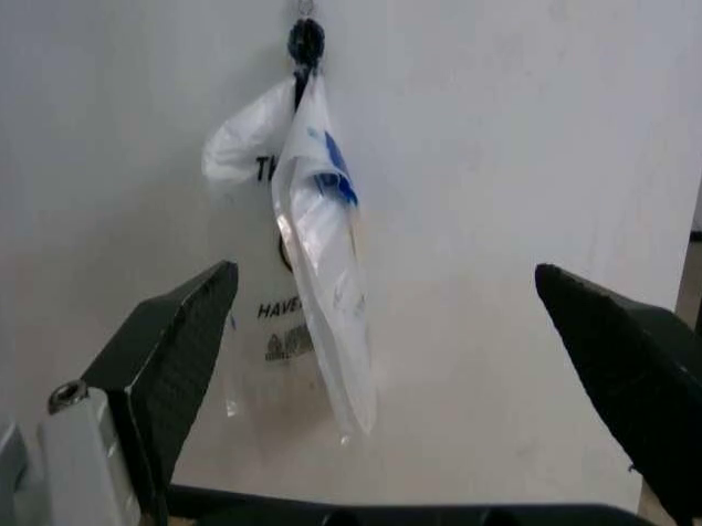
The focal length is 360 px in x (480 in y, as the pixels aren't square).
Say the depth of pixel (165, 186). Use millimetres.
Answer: Maybe 542 mm.
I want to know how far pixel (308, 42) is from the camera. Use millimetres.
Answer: About 459 mm.
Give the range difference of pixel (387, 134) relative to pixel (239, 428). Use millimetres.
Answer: Close to -112 mm.
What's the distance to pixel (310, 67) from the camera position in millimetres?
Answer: About 472 mm.
